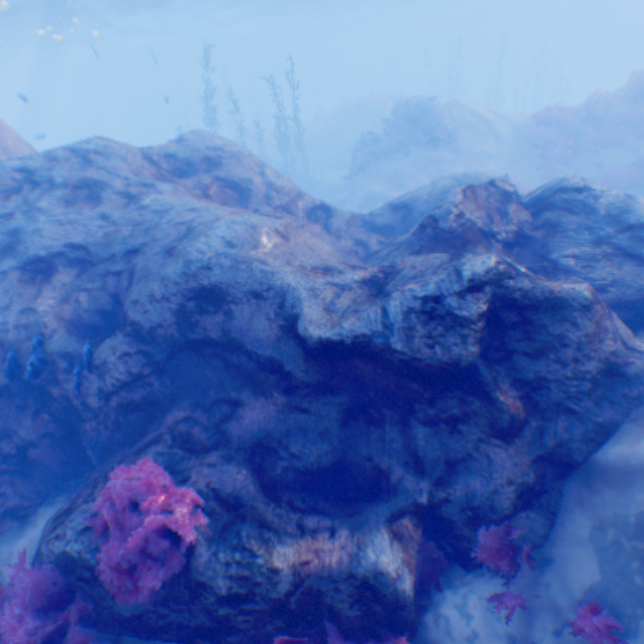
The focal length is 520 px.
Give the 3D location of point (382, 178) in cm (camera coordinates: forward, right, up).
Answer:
(2372, 282, 674)

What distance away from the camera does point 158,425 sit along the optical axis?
753 centimetres

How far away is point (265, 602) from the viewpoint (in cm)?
571

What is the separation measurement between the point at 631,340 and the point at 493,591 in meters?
3.54

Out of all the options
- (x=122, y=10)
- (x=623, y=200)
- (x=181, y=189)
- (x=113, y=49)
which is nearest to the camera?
(x=623, y=200)

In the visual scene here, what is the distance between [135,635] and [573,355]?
6047 mm

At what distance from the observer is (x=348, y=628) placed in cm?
598

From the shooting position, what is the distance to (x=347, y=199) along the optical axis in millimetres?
24159

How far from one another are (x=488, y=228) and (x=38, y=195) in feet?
27.9

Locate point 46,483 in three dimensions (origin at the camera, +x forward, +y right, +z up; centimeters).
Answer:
(816, -426, -247)

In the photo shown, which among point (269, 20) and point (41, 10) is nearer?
point (41, 10)

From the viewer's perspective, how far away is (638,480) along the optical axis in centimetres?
584

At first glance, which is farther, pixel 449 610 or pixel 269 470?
pixel 269 470

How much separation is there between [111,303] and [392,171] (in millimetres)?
17876

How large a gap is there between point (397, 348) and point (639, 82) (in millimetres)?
23742

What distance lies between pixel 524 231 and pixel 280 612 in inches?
266

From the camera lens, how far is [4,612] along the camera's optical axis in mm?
5954

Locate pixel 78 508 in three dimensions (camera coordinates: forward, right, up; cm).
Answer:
(648, -298, -225)

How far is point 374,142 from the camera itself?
25.9 m

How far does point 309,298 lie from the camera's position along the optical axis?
273 inches

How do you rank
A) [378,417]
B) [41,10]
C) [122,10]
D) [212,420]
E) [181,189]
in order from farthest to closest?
[122,10]
[41,10]
[181,189]
[212,420]
[378,417]

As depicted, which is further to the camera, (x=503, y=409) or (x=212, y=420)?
(x=212, y=420)

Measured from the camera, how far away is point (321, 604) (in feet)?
19.2
